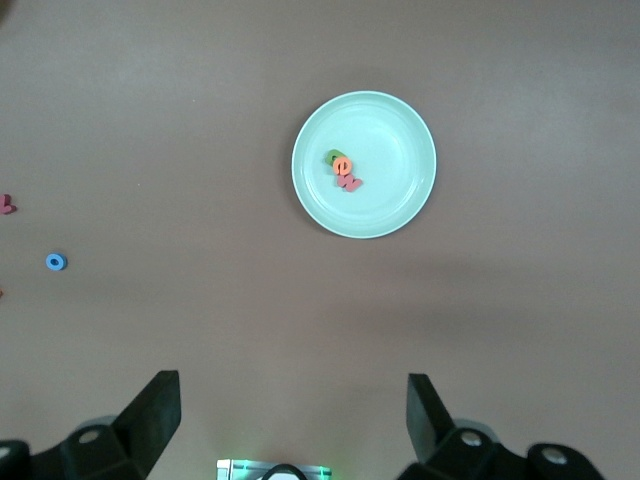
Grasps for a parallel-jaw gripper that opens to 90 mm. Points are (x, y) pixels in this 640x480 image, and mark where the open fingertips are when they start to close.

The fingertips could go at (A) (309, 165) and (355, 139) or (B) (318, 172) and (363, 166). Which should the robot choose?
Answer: B

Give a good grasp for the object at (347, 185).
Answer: [[328, 178], [358, 162]]

